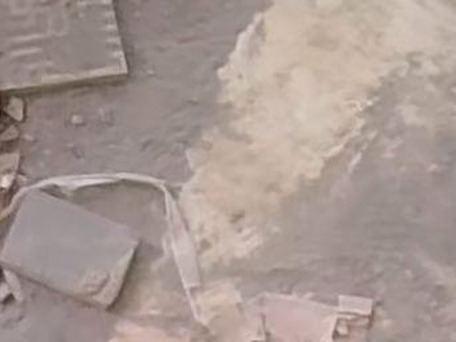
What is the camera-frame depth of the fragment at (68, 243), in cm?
64.2
